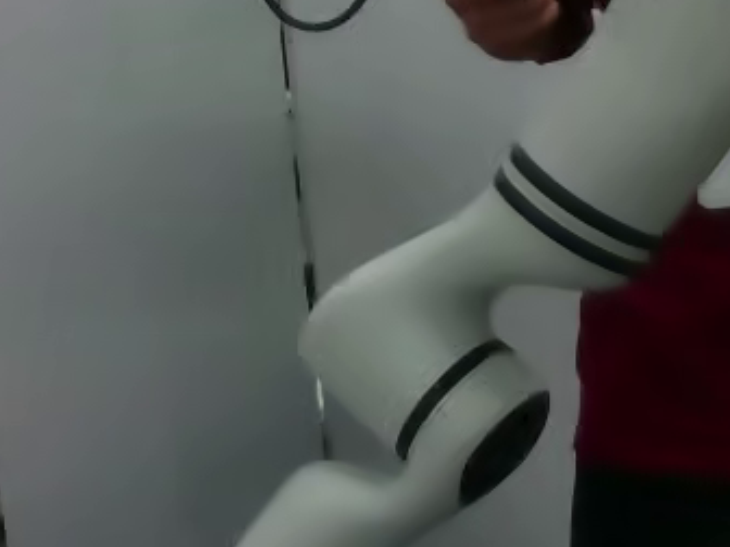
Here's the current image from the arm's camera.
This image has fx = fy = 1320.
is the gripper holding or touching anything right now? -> No gripper is visible
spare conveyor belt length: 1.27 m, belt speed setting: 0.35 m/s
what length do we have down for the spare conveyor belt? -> The spare conveyor belt is listed as 1.27 m long.
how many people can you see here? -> One person
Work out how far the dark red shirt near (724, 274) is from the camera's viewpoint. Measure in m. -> 0.98
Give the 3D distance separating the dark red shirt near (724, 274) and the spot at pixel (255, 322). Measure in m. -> 0.66
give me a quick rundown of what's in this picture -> A pale robot arm with dark bands around its joints is in front of a plain grey backdrop, with someone in dark red partly visible behind it on the right.
